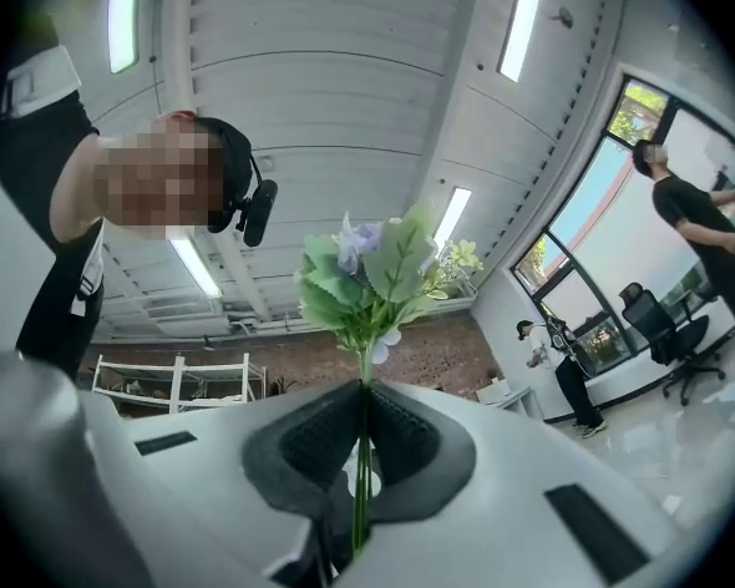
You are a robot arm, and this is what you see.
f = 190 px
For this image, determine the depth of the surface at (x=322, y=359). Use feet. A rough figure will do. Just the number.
9
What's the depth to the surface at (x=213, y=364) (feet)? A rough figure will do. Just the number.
8
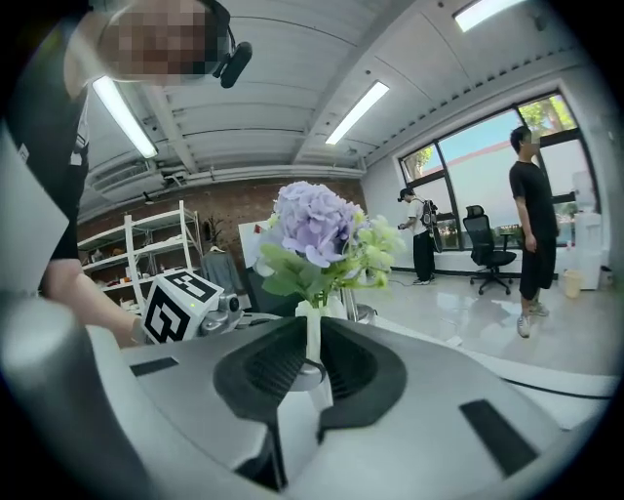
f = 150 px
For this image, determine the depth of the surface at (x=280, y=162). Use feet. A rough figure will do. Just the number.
9
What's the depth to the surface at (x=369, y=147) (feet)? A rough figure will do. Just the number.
9
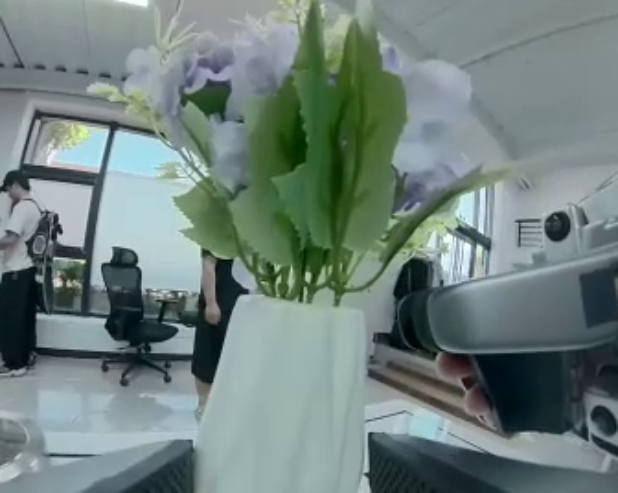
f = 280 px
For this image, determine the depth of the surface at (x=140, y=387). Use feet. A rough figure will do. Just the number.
6
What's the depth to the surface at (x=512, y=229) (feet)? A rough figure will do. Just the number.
21
